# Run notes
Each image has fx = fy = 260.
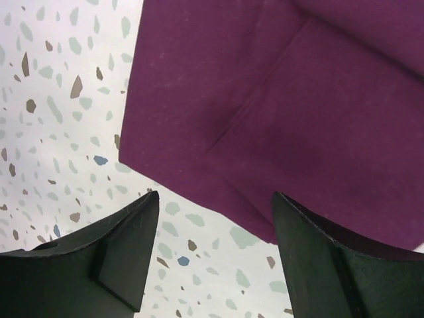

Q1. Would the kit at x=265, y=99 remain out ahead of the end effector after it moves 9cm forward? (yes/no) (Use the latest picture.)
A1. No

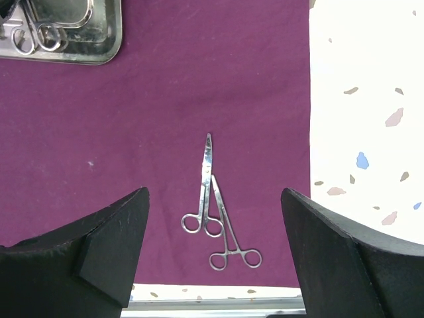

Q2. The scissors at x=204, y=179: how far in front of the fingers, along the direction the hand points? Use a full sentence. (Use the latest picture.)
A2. Counting only the direction the gripper points, the scissors at x=204, y=179 is ahead of the jaw tips by 10.4cm.

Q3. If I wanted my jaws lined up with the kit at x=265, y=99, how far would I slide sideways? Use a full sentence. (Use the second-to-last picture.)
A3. In the left-right direction, the kit at x=265, y=99 is displaced from the claw by 3.4cm right.

